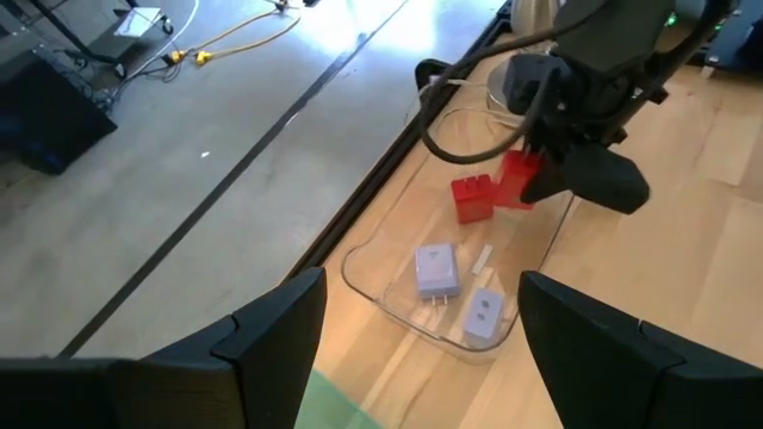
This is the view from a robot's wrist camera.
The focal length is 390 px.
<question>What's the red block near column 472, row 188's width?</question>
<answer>4.2 cm</answer>
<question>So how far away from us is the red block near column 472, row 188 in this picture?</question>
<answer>44.6 cm</answer>
